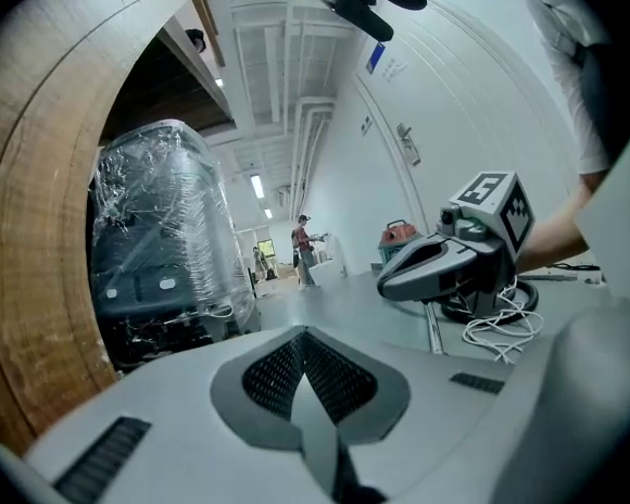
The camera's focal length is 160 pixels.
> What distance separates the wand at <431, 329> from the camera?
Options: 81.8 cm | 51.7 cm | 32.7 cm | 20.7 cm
51.7 cm
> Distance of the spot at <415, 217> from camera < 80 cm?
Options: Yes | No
No
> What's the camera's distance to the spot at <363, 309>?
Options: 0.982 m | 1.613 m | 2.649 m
0.982 m
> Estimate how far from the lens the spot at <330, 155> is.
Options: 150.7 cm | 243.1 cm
243.1 cm
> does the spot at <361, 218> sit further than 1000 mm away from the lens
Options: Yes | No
Yes
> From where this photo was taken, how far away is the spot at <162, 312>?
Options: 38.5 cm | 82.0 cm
38.5 cm
